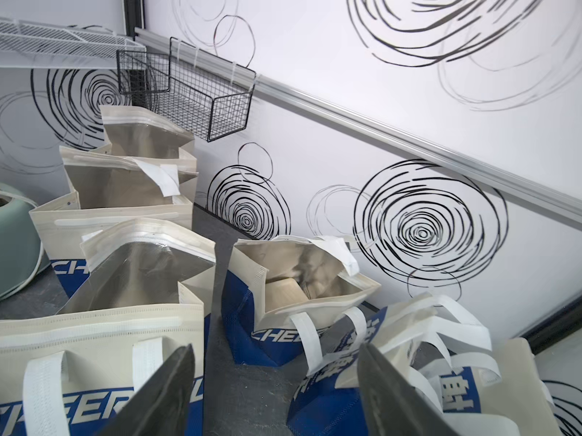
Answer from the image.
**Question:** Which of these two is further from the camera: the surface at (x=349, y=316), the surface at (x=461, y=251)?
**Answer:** The surface at (x=461, y=251).

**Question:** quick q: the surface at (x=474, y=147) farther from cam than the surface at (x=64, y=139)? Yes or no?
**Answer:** No.

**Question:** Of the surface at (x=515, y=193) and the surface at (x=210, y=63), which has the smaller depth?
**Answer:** The surface at (x=515, y=193).

